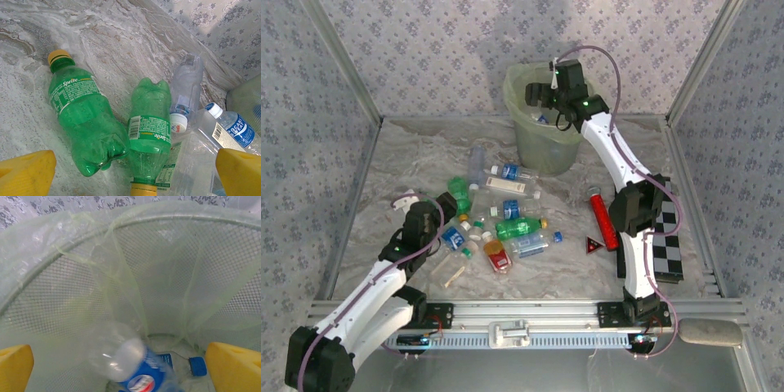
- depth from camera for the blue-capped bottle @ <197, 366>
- 0.316 metres
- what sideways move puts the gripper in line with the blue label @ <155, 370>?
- 0.041 metres to the right
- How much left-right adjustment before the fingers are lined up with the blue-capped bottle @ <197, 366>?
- 0.143 metres to the right
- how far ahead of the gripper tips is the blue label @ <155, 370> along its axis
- 0.066 metres
